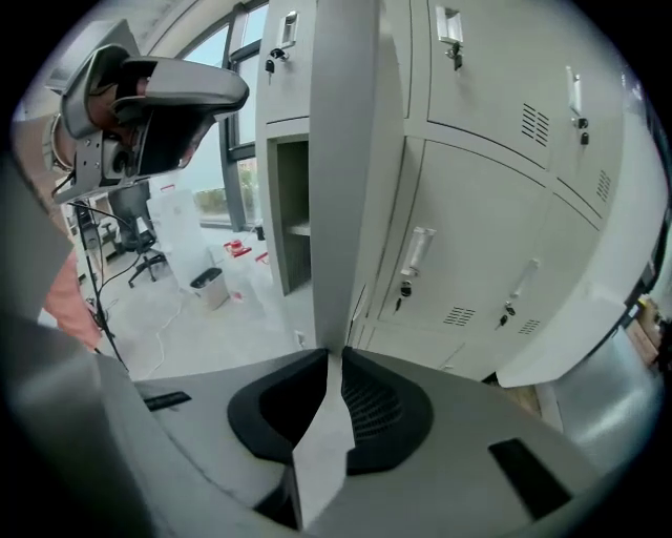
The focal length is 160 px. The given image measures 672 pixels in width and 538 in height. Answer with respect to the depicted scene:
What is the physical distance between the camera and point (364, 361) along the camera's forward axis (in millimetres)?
82

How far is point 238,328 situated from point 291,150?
3.225 ft

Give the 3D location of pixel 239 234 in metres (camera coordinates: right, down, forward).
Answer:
(-0.854, -0.298, 1.274)

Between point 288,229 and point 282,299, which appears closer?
point 288,229

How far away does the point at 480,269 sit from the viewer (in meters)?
0.261

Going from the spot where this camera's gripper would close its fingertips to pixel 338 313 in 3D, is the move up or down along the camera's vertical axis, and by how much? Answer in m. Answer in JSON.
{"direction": "up", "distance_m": 0.025}

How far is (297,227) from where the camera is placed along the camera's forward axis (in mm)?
401

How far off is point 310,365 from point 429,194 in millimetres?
289

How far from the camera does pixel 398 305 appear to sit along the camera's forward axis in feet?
1.180

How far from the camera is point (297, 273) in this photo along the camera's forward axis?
1.730 feet

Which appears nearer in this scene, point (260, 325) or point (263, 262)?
point (263, 262)

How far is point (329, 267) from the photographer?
8.8 centimetres

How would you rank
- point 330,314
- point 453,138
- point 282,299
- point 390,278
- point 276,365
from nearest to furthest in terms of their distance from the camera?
point 276,365
point 330,314
point 453,138
point 390,278
point 282,299

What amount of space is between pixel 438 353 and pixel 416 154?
54.9 centimetres

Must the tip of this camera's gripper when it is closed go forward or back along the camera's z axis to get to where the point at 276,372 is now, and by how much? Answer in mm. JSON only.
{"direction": "back", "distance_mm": 40}

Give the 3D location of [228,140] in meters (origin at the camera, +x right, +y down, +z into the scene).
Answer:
(-0.819, -0.978, 0.873)

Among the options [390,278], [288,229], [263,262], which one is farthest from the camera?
[263,262]

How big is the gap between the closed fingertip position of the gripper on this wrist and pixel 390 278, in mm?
264

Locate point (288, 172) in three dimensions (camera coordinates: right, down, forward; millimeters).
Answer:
(-120, -242, 358)

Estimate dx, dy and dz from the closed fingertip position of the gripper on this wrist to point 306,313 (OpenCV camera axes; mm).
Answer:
(-87, 90, 379)

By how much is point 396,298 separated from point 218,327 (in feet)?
3.501

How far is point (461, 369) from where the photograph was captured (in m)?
0.447

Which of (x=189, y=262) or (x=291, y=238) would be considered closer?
(x=291, y=238)

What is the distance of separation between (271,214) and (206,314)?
105.0cm

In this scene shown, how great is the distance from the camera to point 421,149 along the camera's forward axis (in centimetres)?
19.7

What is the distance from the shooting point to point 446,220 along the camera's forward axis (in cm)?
24.0

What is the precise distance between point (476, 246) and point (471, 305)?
0.514ft
